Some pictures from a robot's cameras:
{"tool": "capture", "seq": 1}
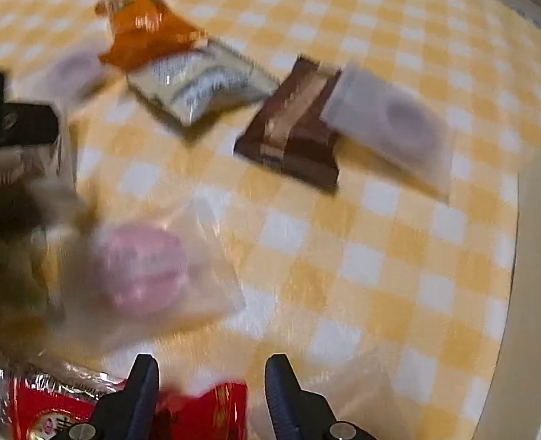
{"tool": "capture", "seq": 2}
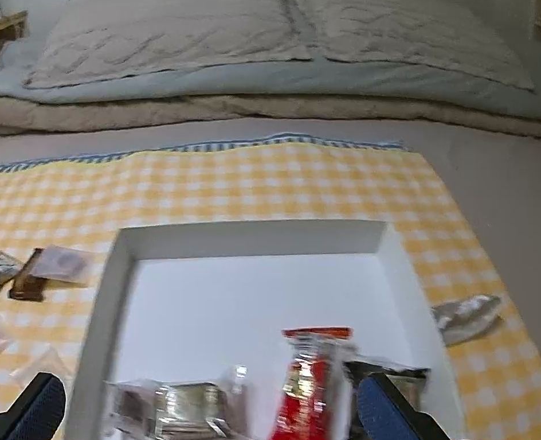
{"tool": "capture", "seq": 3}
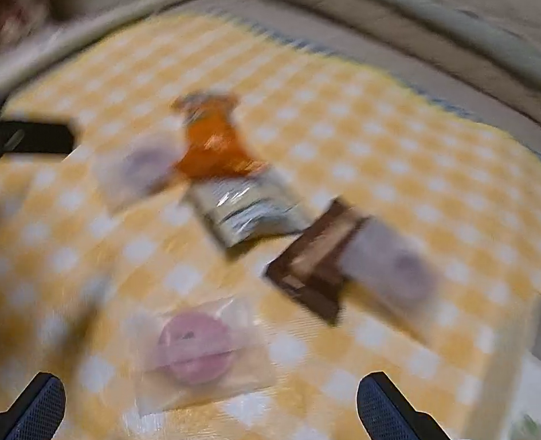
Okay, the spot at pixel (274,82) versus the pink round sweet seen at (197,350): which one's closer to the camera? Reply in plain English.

It looks like the pink round sweet seen at (197,350) is nearer.

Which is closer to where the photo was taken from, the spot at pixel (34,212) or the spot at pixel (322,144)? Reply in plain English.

The spot at pixel (34,212) is nearer.

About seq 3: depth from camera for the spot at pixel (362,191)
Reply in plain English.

Depth: 280mm.

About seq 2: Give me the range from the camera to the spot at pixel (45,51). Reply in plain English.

The camera is 733mm from the spot at pixel (45,51).

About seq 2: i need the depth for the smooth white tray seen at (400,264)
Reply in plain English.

I'd estimate 372mm.

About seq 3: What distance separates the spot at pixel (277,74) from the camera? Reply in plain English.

Somewhere near 387mm.

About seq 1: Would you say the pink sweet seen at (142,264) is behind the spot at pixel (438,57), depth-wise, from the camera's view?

no

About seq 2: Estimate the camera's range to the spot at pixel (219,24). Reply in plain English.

782mm or so.

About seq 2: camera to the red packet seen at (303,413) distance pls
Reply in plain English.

That's 249mm.

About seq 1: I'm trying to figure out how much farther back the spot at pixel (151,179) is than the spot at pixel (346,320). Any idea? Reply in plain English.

Around 26mm, I think.

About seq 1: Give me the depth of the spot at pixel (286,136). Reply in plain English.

Depth: 175mm.

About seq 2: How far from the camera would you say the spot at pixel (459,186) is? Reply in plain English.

The camera is 589mm from the spot at pixel (459,186).

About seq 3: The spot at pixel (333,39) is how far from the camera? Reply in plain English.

I'd say 514mm.

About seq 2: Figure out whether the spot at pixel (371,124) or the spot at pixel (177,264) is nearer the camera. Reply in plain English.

The spot at pixel (177,264) is the nearer one.

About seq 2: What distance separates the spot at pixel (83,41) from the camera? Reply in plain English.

Somewhere near 737mm.

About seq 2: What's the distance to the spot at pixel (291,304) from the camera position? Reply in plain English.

Estimated at 363mm.

